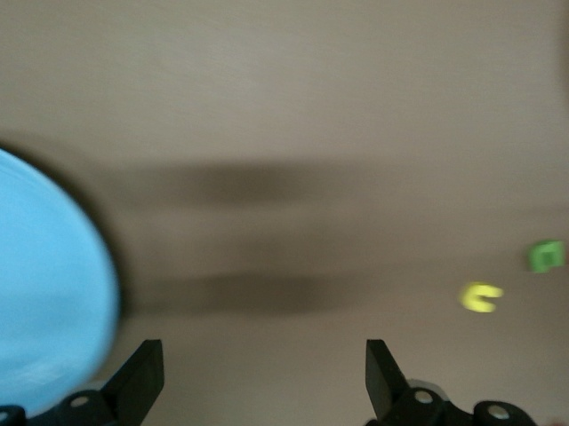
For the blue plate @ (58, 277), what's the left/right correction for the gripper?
6 in left
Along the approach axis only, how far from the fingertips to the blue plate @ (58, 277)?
About 3 in
